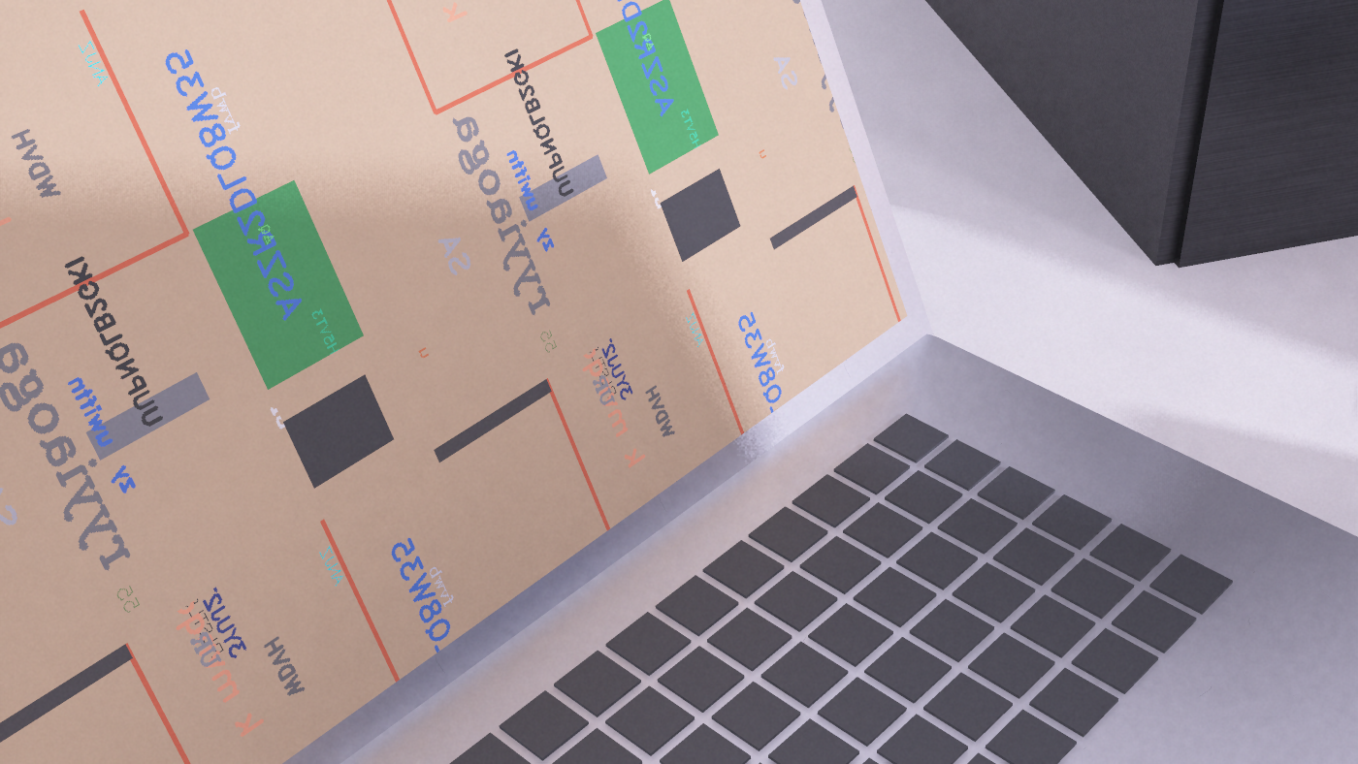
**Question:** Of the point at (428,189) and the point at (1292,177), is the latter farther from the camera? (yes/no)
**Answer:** yes

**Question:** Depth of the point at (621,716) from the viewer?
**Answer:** 44.5 centimetres

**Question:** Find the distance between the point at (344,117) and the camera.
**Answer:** 43.5 centimetres

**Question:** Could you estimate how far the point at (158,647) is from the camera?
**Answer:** 40.6 centimetres

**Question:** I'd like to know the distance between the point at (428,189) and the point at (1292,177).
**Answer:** 31.9 centimetres

